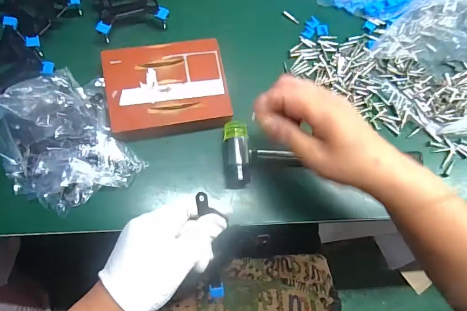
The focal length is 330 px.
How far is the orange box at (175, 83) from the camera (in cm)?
39.1
